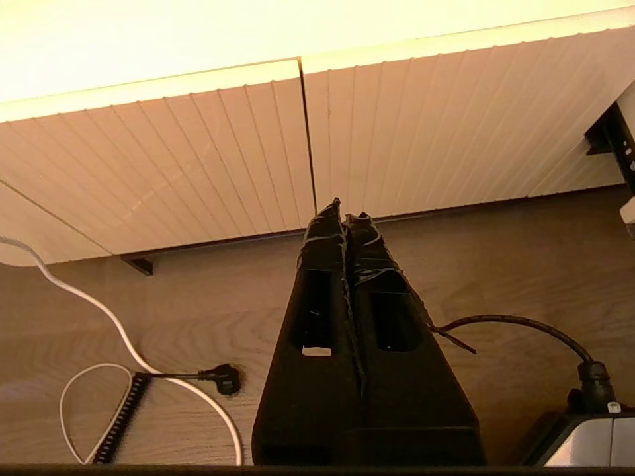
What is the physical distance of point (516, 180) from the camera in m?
0.630

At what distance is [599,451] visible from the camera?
0.456m

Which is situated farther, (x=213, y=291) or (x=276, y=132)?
(x=213, y=291)

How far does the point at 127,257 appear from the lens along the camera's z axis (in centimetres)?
78.6

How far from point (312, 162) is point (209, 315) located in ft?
1.506

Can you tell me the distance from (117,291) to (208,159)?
1.760ft

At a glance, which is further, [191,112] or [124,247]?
[124,247]

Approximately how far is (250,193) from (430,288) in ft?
1.350

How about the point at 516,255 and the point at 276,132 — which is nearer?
the point at 276,132

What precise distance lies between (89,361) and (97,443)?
15.5cm

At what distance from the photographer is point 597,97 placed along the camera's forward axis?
46.4 cm

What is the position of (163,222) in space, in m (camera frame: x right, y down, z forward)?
(-0.215, -0.022, 0.590)

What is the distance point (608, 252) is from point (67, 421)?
105.4cm

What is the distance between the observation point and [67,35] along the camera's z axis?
0.377 metres

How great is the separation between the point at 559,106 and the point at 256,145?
0.326 m

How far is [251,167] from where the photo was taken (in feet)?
1.607

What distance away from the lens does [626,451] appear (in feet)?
1.497

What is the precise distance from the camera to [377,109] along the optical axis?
1.400 feet

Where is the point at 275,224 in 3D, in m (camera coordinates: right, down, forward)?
(-0.065, -0.021, 0.662)

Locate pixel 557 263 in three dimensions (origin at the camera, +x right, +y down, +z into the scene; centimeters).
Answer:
(43.3, 4.6, 78.9)

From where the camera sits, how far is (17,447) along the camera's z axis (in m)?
0.781
